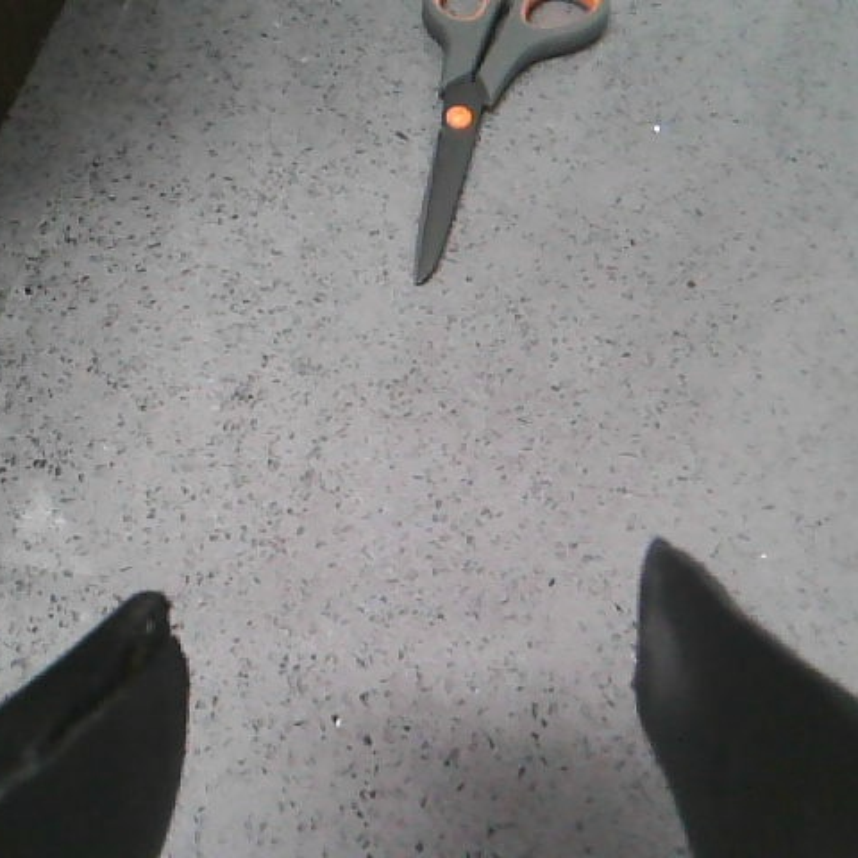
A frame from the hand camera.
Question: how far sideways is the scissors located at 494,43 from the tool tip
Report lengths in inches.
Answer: 1.4 in right

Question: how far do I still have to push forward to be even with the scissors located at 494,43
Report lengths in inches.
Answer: 12.3 in

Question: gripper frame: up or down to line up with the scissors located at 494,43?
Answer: up

